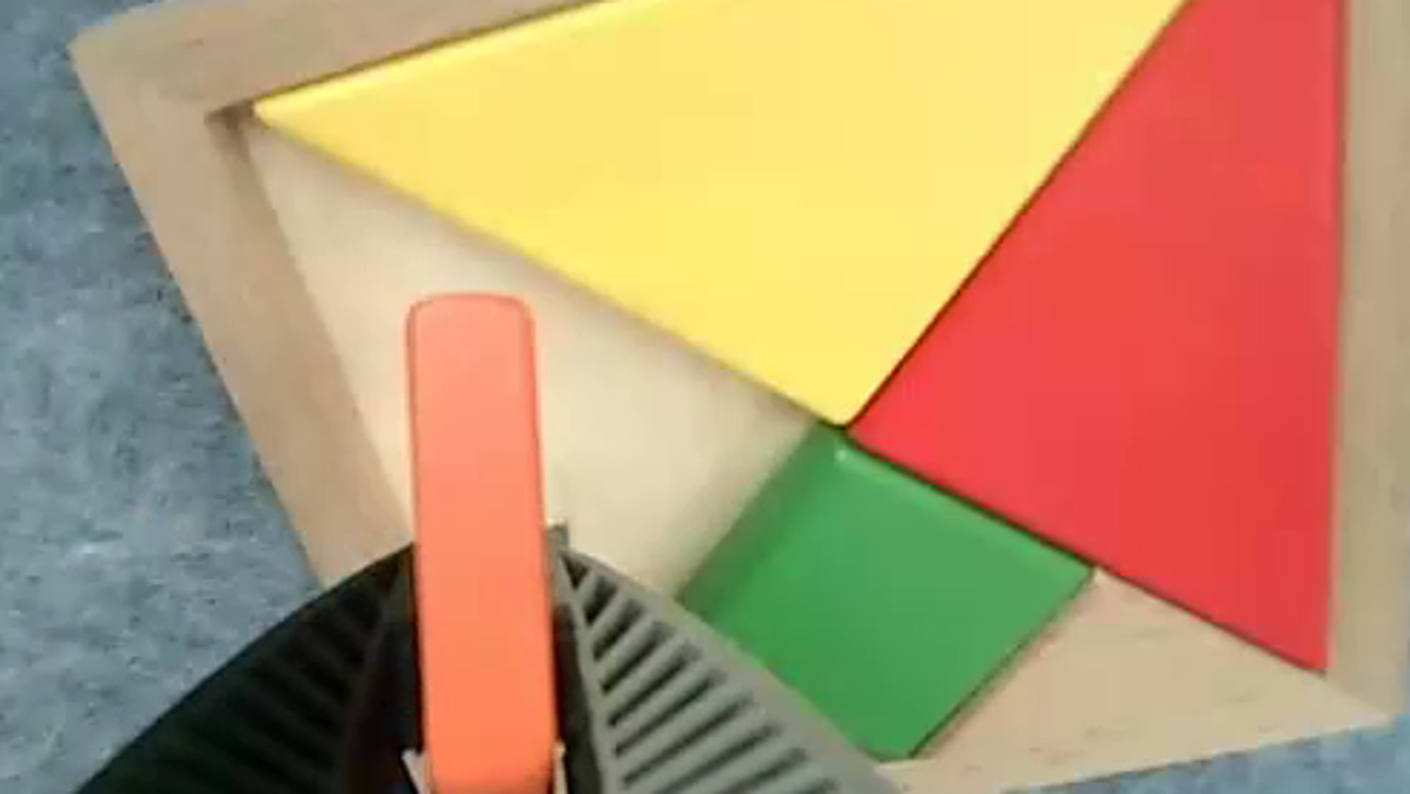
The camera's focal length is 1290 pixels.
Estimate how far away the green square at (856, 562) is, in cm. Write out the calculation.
Physical size ≈ 3.6 cm
Opposite edges: (764, 488), (996, 675)
Size in the image = √((996 − 764)² + (675 − 488)²) = 298 px
Depth = focal length × physical size ÷ size in the image = 1290 × 3.6 ÷ 298 = 15.6 cm
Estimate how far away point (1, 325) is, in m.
0.144
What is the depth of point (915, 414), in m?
0.135
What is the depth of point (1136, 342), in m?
0.131
